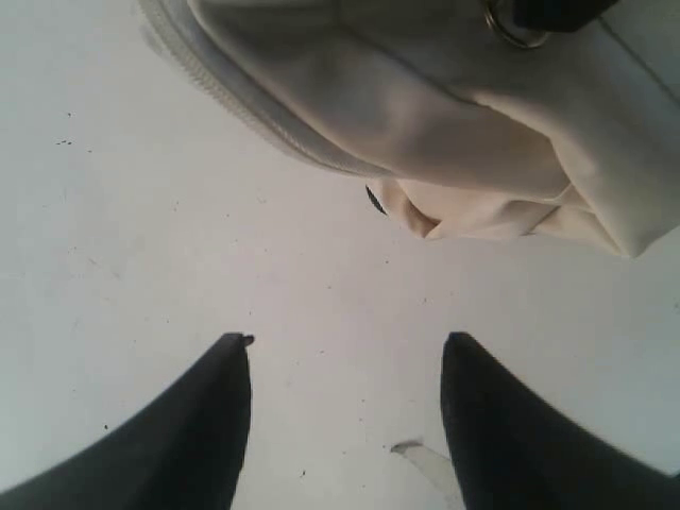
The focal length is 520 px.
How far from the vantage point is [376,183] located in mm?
244

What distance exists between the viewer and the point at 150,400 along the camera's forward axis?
0.275 meters

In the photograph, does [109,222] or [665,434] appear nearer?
[665,434]

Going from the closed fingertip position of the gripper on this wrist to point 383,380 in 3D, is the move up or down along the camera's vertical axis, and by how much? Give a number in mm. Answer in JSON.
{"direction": "down", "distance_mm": 40}

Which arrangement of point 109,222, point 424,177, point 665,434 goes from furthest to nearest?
point 109,222, point 665,434, point 424,177

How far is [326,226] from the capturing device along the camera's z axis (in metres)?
0.260

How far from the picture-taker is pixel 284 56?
13.3 cm

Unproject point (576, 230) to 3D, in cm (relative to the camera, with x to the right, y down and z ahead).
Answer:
(9.3, 0.0, 20.6)

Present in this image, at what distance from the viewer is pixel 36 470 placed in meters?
0.286

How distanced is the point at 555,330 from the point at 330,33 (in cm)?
17.0

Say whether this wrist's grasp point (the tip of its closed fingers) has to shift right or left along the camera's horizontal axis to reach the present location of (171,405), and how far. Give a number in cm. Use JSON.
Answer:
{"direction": "left", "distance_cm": 2.9}

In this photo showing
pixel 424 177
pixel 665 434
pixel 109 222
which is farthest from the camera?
pixel 109 222

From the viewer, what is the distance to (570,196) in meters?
0.185

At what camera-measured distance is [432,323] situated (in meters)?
0.249

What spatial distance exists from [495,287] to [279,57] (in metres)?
0.158

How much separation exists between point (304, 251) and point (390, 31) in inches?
5.26

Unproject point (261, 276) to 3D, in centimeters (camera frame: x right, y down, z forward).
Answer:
(-3.9, 2.3, 26.6)

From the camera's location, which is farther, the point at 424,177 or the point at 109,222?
the point at 109,222

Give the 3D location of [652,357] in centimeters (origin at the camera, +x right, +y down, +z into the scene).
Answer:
(13.7, 5.5, 23.0)

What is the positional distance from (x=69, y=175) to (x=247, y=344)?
13.6 centimetres

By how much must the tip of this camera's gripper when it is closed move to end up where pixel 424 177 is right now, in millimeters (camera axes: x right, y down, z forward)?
(25, -49, 44)

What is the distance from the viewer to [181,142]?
10.93 inches

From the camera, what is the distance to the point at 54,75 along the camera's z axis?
0.295m

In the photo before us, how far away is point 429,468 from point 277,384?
0.082 meters

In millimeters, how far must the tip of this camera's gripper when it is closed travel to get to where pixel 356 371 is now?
140

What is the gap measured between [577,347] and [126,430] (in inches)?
8.29
